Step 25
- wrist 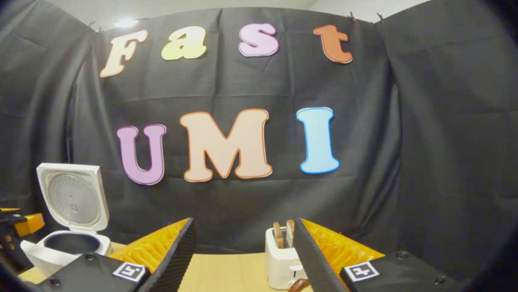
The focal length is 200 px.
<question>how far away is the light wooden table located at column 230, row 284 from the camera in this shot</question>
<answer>Estimated at 0.457 m.</answer>
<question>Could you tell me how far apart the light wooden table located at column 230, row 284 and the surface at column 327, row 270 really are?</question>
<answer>It comes to 0.580 m.</answer>
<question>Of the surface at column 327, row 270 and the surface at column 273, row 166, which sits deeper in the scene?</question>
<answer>The surface at column 273, row 166 sits farther back.</answer>
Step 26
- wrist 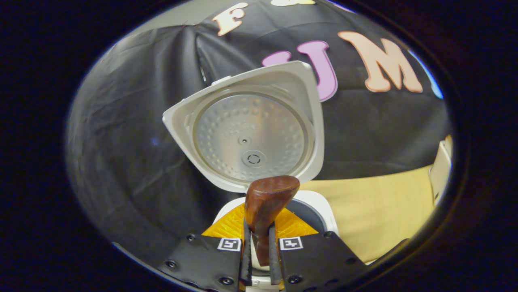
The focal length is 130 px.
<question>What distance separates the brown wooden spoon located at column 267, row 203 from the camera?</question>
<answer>Maybe 0.075 m.</answer>
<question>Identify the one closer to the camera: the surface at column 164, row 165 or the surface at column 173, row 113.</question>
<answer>The surface at column 173, row 113 is closer.</answer>
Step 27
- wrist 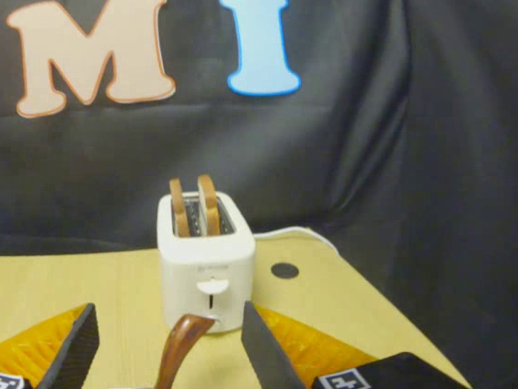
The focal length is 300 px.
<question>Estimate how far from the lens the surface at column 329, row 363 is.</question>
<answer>It's about 0.093 m away.</answer>
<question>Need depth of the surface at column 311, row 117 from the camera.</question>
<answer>0.675 m.</answer>
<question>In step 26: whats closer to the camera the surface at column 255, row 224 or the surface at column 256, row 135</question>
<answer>Looks like the surface at column 255, row 224.</answer>
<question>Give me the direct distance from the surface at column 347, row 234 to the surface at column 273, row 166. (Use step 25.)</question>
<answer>Around 0.509 m.</answer>
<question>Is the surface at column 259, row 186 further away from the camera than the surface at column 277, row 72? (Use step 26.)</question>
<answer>no</answer>
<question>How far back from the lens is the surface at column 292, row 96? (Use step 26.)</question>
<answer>About 0.144 m.</answer>
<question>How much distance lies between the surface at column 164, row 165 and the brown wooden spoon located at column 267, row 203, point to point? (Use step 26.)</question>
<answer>They're about 0.701 m apart.</answer>
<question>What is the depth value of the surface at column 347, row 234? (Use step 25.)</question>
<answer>0.748 m, roughly.</answer>
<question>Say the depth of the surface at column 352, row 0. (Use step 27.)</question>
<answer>0.638 m.</answer>
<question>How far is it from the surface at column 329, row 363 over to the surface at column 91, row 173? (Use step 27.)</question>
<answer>I'd say 0.653 m.</answer>
